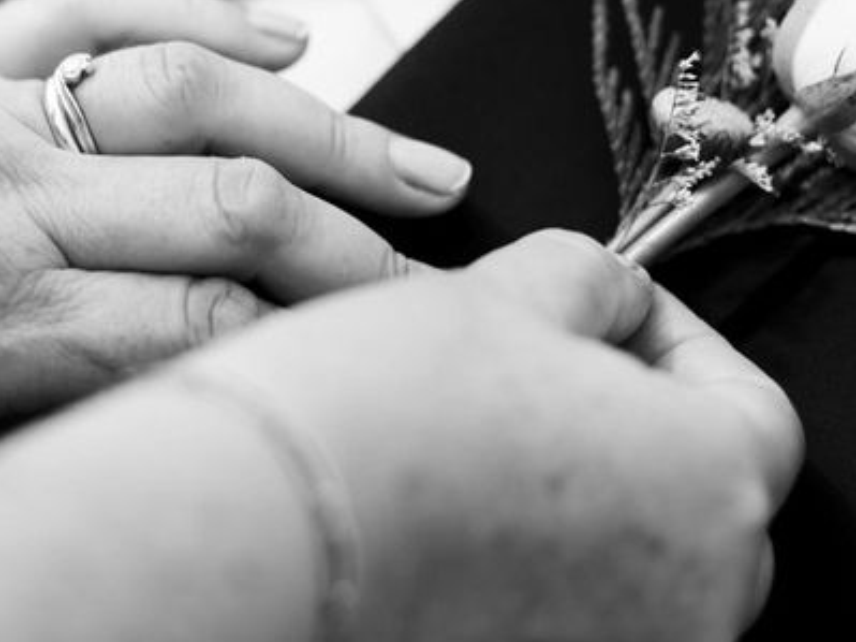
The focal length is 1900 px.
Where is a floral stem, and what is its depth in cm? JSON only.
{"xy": [711, 196], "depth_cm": 37.3}
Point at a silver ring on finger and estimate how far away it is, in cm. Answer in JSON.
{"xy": [69, 106], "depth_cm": 38.1}
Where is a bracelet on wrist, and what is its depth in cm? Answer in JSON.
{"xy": [329, 546], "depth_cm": 27.2}
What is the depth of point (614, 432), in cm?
28.7
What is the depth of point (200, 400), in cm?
27.3
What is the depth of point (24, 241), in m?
0.366
